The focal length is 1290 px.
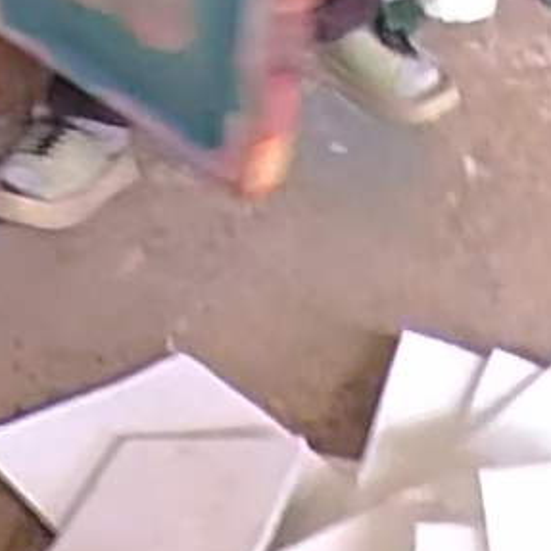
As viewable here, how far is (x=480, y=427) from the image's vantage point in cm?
101.3

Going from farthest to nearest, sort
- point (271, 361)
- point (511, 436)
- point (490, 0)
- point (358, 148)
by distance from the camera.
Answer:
point (490, 0) → point (358, 148) → point (271, 361) → point (511, 436)

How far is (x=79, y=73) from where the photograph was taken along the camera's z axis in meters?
1.180

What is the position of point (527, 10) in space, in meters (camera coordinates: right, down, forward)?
(0.310, -0.328, 1.684)

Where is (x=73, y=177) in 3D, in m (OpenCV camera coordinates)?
(-0.188, -0.092, 1.201)

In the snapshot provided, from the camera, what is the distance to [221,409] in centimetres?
105.9

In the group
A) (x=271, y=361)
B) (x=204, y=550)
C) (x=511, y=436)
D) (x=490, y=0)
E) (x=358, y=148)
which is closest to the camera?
(x=204, y=550)

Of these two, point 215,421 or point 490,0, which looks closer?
point 215,421

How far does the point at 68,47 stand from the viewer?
3.823 feet

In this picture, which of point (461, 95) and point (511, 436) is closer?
point (511, 436)

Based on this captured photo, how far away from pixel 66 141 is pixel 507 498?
0.599 metres

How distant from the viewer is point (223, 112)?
3.498 ft

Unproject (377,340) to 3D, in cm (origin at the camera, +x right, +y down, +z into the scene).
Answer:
(9.1, 5.9, 117.5)

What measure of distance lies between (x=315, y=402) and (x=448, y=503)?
245mm

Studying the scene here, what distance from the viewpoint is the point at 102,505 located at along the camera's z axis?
3.113 ft

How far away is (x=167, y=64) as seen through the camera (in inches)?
42.64

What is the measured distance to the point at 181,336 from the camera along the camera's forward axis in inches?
46.07

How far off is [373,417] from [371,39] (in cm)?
57.0

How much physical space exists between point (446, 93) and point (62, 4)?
502mm

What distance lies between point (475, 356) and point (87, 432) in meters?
0.333

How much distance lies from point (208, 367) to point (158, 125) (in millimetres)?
222

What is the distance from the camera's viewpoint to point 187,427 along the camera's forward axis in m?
1.040

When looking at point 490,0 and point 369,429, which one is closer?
point 369,429
